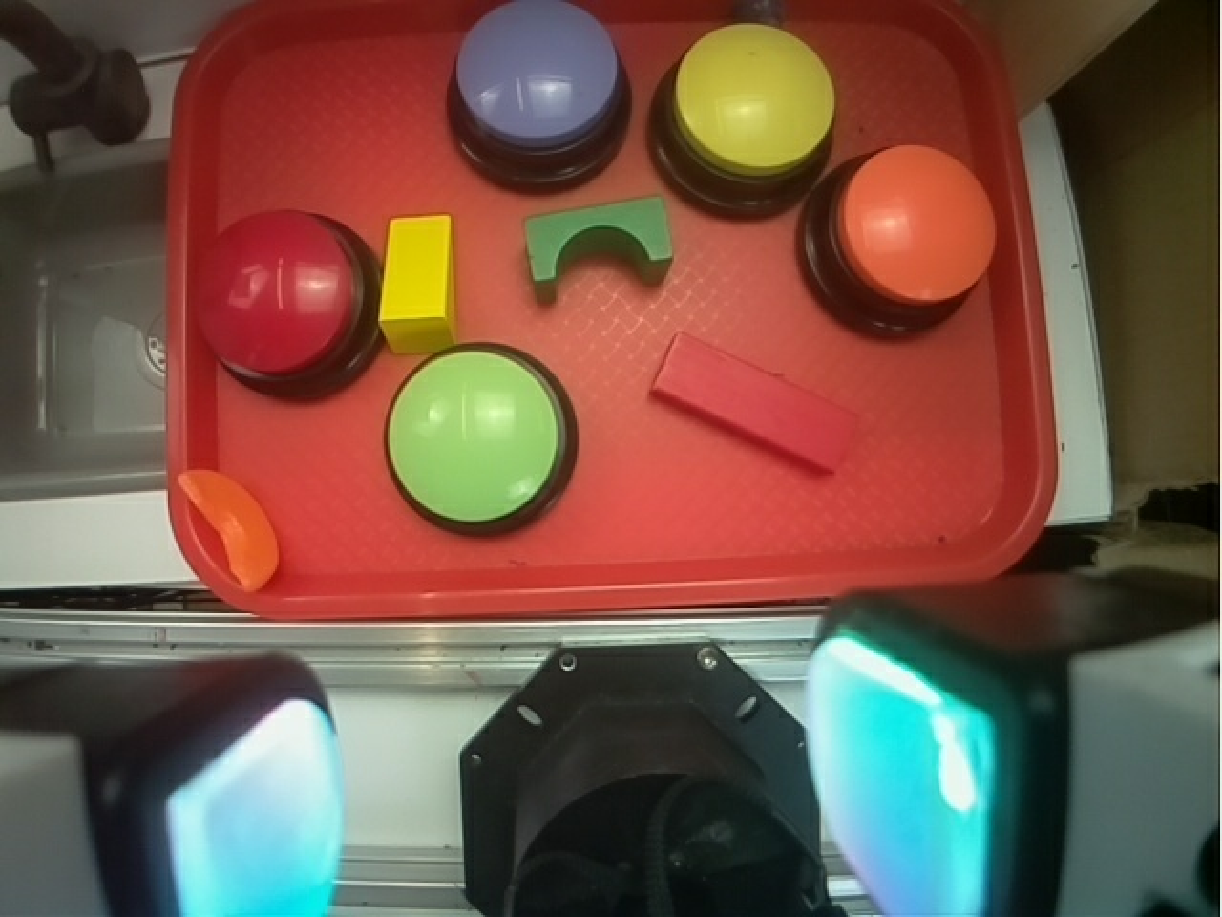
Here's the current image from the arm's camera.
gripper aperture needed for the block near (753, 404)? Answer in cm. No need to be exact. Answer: 3 centimetres
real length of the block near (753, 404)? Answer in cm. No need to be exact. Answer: 9 centimetres
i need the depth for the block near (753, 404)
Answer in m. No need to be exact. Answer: 0.28 metres
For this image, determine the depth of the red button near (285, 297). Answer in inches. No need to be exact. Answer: 10 inches
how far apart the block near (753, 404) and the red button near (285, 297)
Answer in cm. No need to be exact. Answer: 21 centimetres
